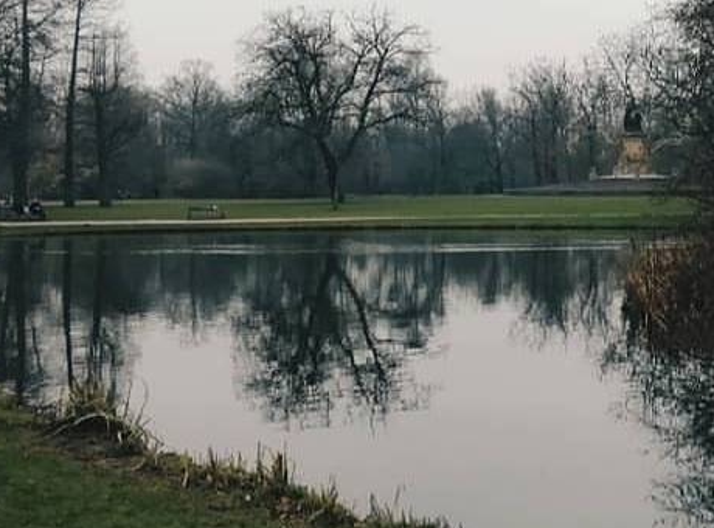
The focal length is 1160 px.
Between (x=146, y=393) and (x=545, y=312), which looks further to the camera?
(x=545, y=312)

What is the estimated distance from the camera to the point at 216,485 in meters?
9.80

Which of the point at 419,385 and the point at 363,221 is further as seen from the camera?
the point at 363,221

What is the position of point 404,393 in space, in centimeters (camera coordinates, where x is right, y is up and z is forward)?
(64, -165, 1533)

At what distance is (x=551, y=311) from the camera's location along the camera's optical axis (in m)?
23.3

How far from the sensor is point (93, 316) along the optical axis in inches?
882

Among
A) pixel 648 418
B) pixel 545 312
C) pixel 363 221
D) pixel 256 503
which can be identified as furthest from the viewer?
pixel 363 221

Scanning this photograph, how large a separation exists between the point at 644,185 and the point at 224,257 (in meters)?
37.0

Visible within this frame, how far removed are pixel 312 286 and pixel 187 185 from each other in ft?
165

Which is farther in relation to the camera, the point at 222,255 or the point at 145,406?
the point at 222,255

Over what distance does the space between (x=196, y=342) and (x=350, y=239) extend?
23.3m

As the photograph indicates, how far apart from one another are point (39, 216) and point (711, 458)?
4247 cm

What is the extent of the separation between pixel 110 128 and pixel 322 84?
39.2 ft

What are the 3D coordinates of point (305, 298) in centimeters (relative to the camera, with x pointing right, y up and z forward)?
(-104, -70, 2519)

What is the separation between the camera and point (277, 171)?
257 ft

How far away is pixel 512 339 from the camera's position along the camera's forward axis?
65.0 ft

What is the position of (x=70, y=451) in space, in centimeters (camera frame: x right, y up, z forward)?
(-247, -161, 1107)

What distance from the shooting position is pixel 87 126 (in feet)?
215

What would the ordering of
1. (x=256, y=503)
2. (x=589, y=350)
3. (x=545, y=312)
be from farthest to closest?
(x=545, y=312) → (x=589, y=350) → (x=256, y=503)

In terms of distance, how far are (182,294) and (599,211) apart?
3075 cm

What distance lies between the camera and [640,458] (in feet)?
39.4

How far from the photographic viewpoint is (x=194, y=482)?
9887 millimetres

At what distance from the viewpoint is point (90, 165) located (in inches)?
2681
